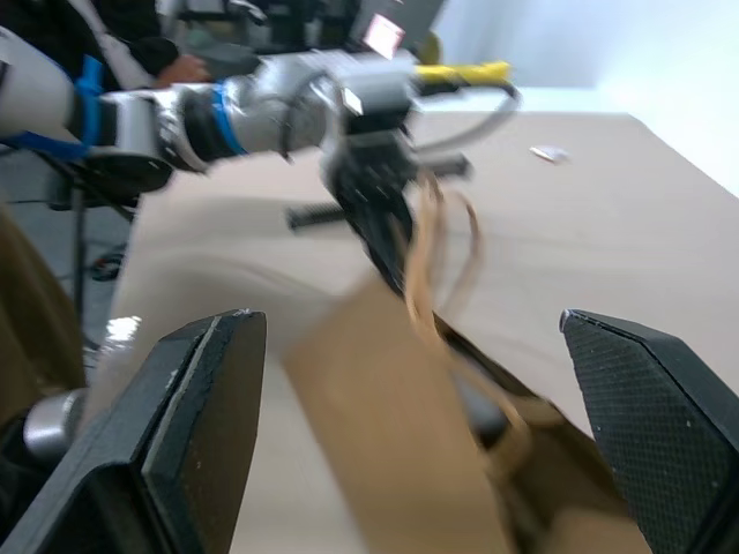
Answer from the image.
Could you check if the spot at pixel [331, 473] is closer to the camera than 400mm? Yes.
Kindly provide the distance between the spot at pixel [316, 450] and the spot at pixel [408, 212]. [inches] Straight line: 6.4in.
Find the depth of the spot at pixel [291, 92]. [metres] The depth is 0.322m.
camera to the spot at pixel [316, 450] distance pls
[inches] Depth: 11.2in.
